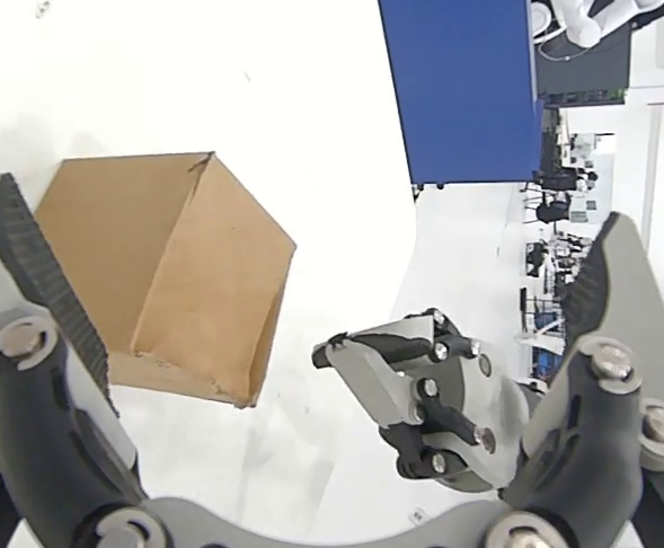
What's nearer the camera in this picture, the carton located at (175, 288) or point (432, 270)? Format: JSON
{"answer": "carton located at (175, 288)"}
Who's closer to the camera, point (193, 350) or point (654, 99)? Format: JSON
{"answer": "point (193, 350)"}
distance from camera to point (46, 445) (centimeters)? Format: JSON
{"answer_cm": 6.8}
How much distance separates the camera from point (220, 545) (centimeters)? Format: JSON
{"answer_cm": 6.4}
